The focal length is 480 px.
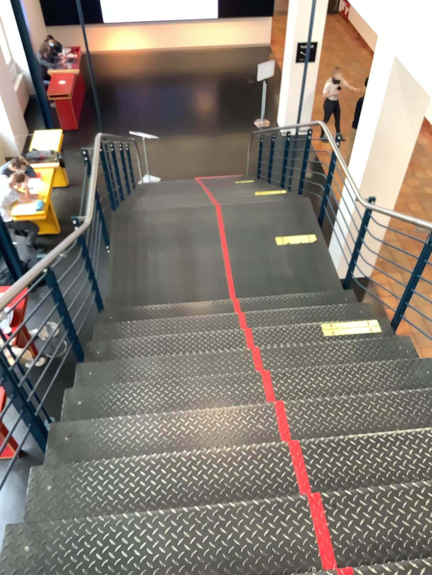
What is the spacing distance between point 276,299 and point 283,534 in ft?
8.36

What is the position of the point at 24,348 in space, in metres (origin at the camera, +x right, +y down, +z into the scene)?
(-0.90, 0.31, 2.27)

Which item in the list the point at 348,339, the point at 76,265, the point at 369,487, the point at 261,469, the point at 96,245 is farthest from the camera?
the point at 96,245

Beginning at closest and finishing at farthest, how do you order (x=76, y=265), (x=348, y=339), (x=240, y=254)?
(x=348, y=339) → (x=76, y=265) → (x=240, y=254)

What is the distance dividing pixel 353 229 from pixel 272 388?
199cm

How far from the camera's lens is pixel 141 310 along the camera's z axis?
402 centimetres

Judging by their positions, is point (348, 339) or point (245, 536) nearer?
point (245, 536)

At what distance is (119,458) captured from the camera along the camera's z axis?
2160 millimetres

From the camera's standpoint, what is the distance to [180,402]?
8.50 ft

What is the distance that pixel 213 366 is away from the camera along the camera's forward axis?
9.69 ft

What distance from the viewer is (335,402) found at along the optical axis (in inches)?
98.6

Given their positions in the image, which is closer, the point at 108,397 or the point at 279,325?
the point at 108,397

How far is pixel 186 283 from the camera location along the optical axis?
4.44m

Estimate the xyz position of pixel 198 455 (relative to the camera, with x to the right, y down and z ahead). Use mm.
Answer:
(-76, 779, 2150)

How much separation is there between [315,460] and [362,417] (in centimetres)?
41

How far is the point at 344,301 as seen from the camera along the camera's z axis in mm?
4047

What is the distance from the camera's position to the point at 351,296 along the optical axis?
4.13 m

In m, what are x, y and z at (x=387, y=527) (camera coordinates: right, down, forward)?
(0.61, 0.88, 1.72)

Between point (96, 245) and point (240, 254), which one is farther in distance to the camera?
point (240, 254)

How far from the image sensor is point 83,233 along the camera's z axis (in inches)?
150

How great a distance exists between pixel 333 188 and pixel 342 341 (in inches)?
80.1

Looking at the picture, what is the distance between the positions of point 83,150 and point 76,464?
120 inches

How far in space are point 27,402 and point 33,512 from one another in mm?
464
